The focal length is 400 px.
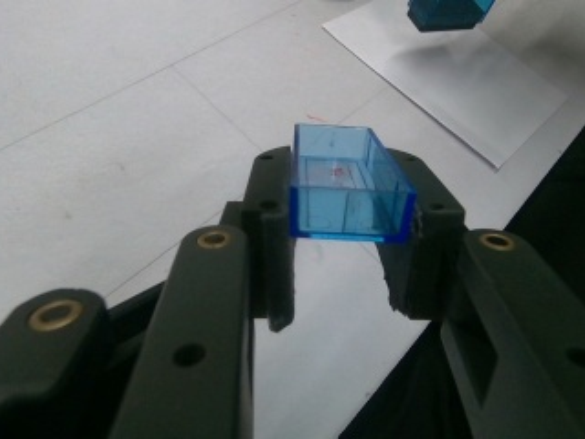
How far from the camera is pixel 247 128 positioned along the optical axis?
0.724ft

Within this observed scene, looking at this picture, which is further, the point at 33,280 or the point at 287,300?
the point at 33,280

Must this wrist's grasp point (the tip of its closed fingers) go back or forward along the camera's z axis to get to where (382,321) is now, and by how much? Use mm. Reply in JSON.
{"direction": "forward", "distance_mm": 75}

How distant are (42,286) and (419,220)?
0.518 feet

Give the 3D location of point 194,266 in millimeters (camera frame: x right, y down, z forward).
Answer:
(-18, 8, 73)

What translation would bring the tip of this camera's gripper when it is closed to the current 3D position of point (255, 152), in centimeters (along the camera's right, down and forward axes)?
(-2.9, -3.1, 10.7)

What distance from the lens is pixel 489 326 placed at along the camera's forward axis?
6.6 cm

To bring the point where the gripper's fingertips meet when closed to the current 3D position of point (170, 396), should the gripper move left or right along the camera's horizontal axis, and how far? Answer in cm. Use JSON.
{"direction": "left", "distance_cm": 2.4}

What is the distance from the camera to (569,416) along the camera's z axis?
44mm

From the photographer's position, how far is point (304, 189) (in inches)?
3.46

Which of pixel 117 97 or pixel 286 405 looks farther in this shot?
pixel 117 97

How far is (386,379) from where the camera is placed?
172 mm

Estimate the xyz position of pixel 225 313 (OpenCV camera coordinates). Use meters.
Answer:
(-0.010, 0.014, 0.061)

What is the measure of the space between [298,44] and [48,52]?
0.145 m

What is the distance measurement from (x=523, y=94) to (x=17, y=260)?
31.2 cm

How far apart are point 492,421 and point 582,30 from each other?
374 mm

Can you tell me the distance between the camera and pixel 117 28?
0.789ft

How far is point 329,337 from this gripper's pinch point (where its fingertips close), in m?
0.089

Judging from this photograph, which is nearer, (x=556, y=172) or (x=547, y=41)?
(x=556, y=172)

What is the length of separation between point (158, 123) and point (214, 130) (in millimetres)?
30

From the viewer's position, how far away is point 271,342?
17.1 centimetres

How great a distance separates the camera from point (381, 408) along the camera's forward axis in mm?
167

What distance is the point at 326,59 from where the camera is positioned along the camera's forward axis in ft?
0.835

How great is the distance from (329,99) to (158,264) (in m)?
0.138

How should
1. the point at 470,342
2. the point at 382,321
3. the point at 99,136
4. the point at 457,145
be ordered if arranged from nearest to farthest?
the point at 470,342
the point at 382,321
the point at 99,136
the point at 457,145

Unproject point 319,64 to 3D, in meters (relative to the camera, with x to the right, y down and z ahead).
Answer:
(0.017, -0.098, 0.251)

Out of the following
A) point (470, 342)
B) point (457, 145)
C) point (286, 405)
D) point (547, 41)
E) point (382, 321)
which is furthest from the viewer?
point (547, 41)
